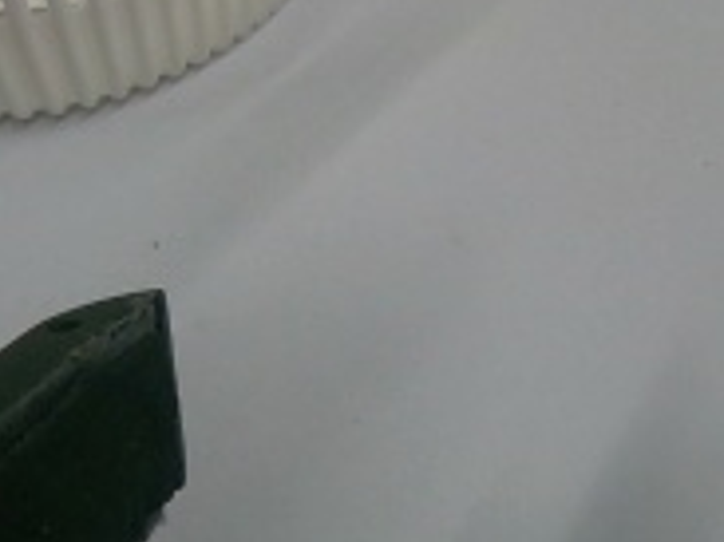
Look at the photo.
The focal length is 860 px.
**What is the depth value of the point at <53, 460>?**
Roughly 3.0 in from the viewpoint.

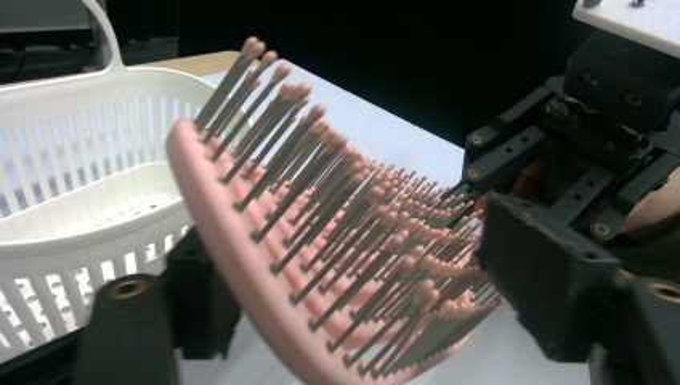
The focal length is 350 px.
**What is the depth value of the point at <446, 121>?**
Roughly 42.2 in from the viewpoint.

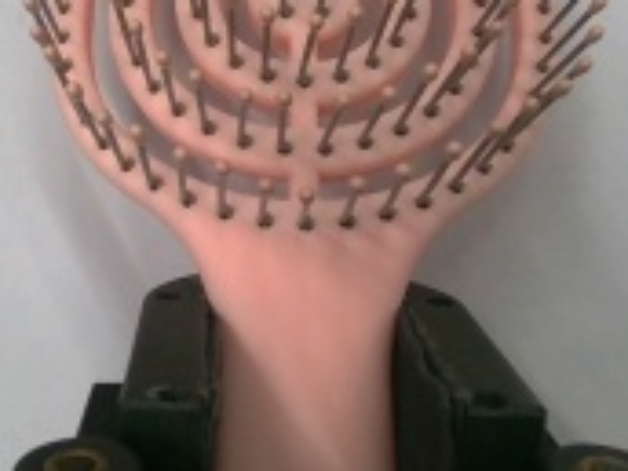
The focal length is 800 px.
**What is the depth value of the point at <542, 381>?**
Roughly 4.7 in from the viewpoint.

